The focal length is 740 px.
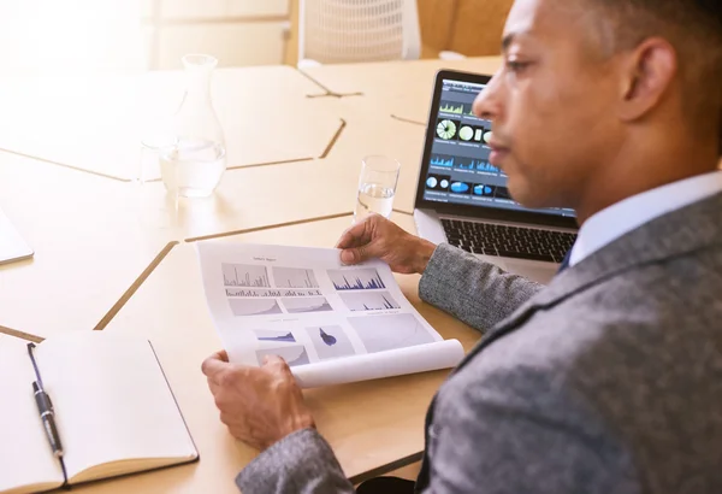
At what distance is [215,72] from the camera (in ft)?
6.95

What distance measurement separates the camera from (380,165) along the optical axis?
1.50 meters

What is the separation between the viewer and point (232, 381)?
3.00ft

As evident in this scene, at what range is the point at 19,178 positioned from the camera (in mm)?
1430

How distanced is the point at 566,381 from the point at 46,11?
2139 mm

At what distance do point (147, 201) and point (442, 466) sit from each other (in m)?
0.92

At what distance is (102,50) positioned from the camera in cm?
236

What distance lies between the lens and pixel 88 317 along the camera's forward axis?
107 centimetres

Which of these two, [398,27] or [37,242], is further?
[398,27]

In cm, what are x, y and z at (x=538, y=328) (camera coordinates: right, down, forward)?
(16, 7, 67)

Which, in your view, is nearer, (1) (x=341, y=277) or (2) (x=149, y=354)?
(2) (x=149, y=354)

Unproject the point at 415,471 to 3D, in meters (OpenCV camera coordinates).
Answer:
(0.07, 0.29, 0.94)

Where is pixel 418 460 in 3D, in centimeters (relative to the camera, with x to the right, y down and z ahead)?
(7, 27, 94)

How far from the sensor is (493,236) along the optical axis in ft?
4.76

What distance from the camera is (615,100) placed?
0.74 m

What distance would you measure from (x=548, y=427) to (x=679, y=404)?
107mm

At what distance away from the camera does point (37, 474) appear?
79 cm

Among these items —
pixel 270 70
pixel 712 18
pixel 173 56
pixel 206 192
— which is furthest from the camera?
pixel 173 56

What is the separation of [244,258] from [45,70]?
147cm

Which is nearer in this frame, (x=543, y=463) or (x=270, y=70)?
(x=543, y=463)

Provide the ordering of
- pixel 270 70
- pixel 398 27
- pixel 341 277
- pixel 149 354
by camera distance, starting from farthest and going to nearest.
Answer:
1. pixel 398 27
2. pixel 270 70
3. pixel 341 277
4. pixel 149 354

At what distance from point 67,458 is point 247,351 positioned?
0.26 meters

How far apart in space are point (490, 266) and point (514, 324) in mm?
501
